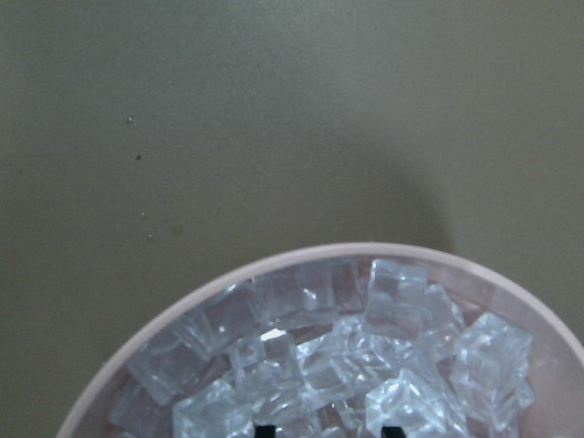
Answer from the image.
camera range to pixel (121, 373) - 0.15 m
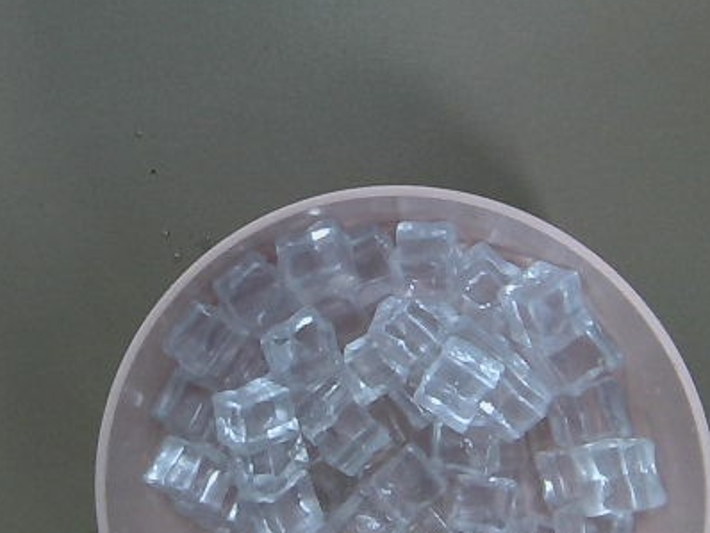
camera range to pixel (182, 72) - 0.36 m
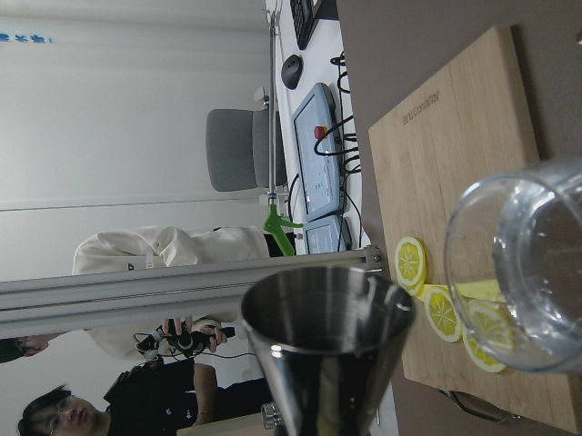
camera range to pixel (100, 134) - 2.32 m
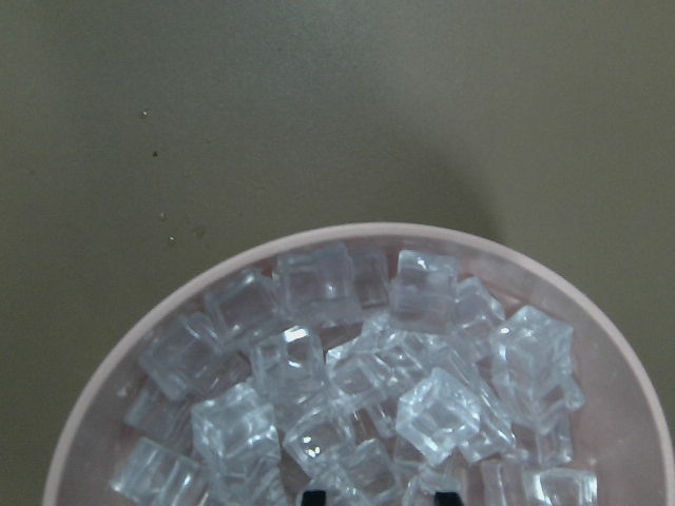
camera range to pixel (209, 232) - 0.23 m
